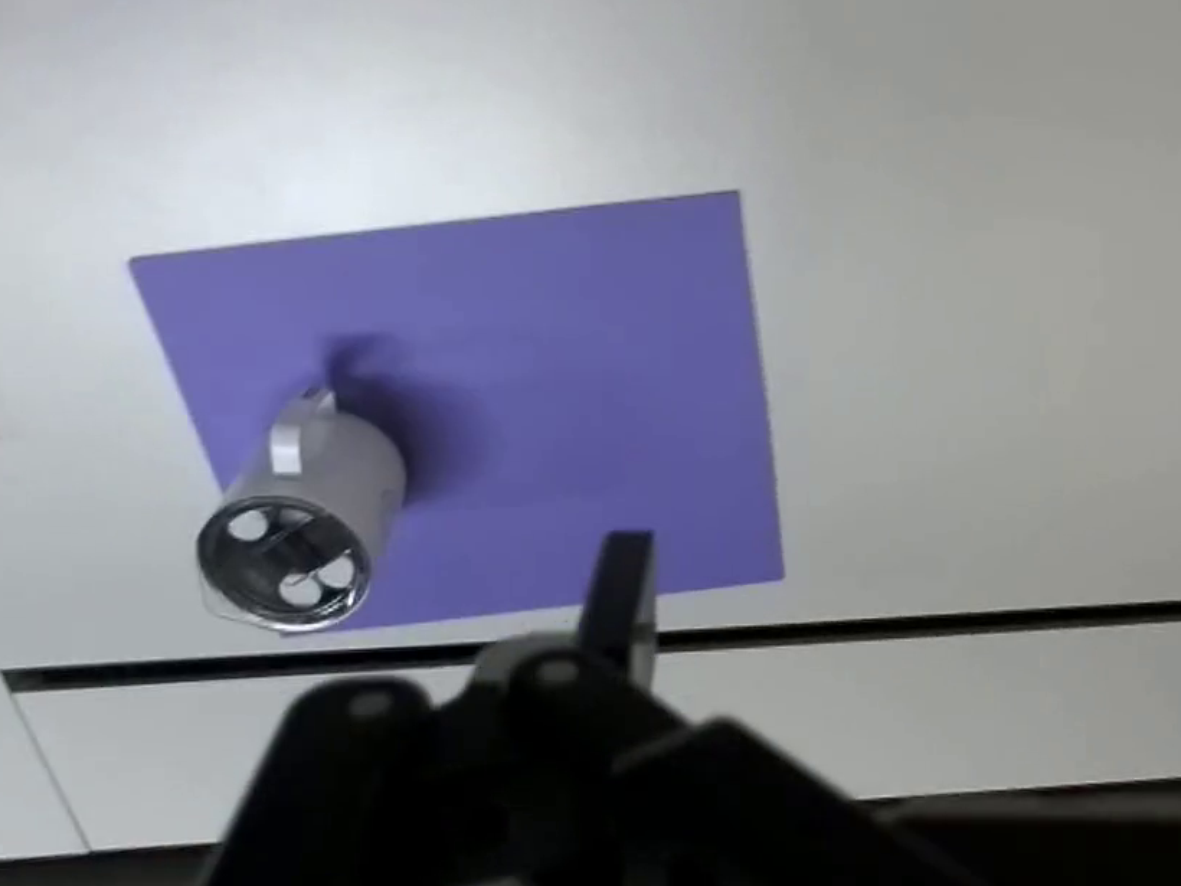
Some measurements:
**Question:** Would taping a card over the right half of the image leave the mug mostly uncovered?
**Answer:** yes

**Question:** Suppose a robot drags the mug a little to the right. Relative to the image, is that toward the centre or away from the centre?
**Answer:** toward the centre

